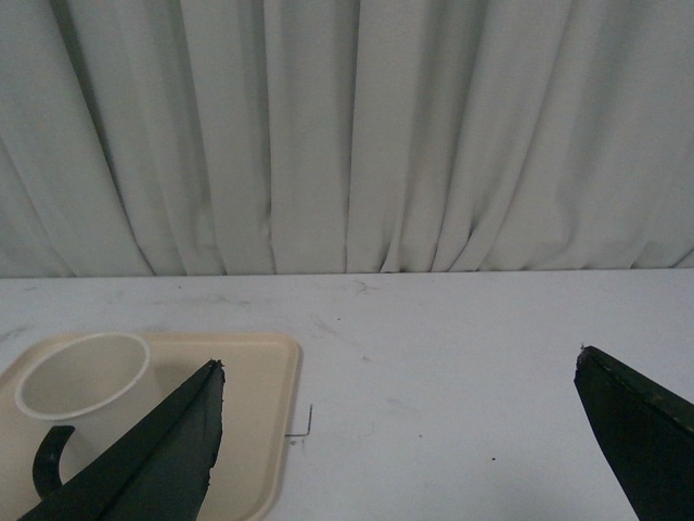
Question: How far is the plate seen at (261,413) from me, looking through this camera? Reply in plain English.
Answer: About 41.4 centimetres.

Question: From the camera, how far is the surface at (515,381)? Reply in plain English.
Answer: Roughly 45.4 centimetres from the viewpoint.

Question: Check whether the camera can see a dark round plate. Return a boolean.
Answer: False

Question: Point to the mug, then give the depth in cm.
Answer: (81,380), 36.5 centimetres

